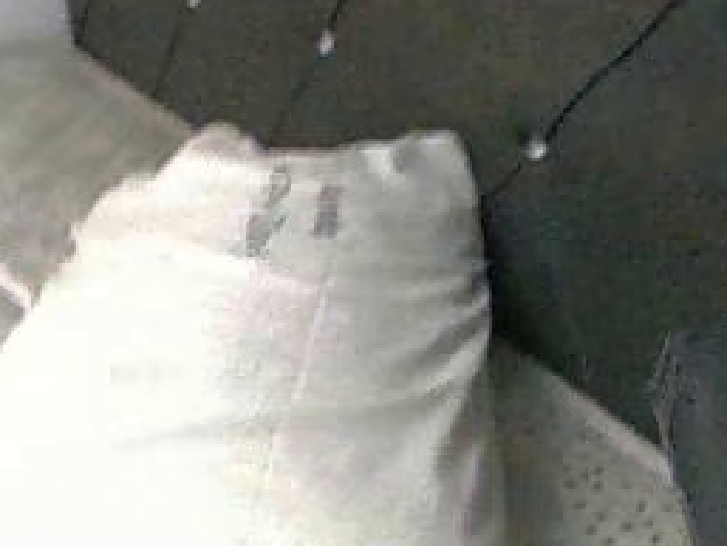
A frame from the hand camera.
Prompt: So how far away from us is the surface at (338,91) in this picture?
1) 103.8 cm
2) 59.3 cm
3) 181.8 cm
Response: 1) 103.8 cm

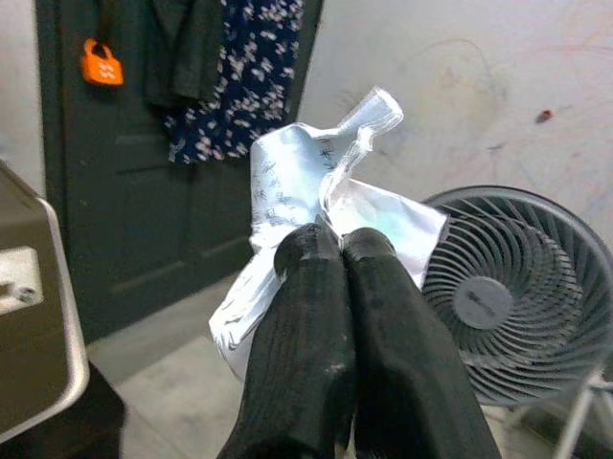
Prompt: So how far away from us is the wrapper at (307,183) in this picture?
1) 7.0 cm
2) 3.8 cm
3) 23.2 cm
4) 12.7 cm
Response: 4) 12.7 cm

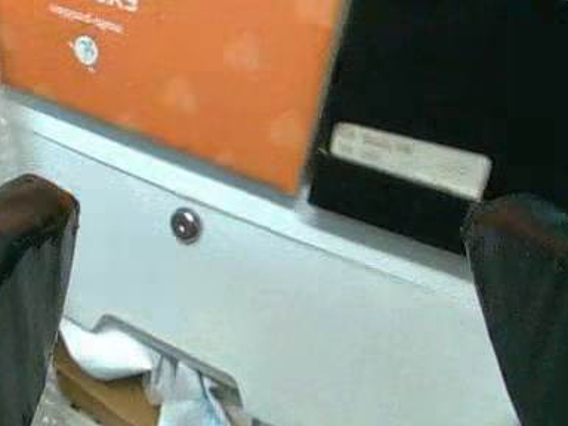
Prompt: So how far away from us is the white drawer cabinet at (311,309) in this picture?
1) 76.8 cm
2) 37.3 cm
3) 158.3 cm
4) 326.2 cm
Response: 2) 37.3 cm

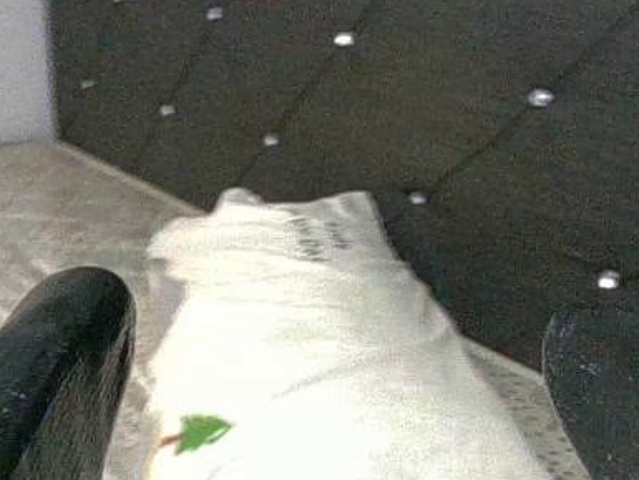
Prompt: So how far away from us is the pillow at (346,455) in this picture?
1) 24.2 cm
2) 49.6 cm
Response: 2) 49.6 cm

